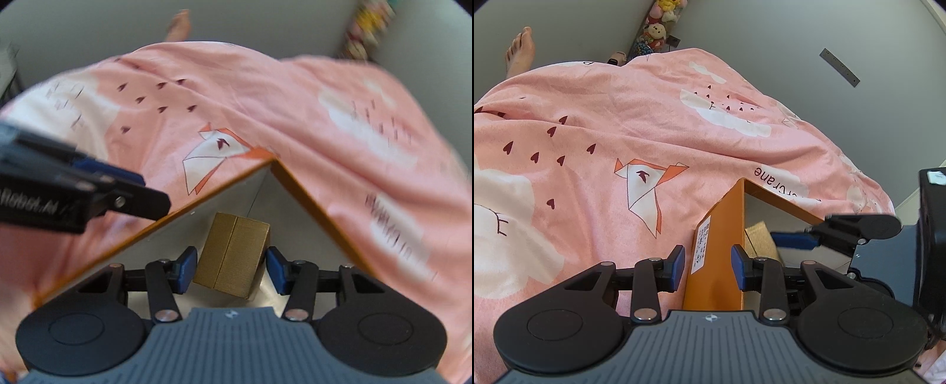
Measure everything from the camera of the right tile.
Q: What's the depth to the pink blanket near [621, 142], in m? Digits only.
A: 0.280
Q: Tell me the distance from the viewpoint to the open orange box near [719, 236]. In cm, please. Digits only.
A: 21.5
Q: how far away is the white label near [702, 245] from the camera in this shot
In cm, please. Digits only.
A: 24.4
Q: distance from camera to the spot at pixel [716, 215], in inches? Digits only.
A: 9.6
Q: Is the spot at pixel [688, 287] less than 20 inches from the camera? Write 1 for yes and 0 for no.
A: 1
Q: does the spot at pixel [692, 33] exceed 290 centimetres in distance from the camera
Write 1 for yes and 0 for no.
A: 0
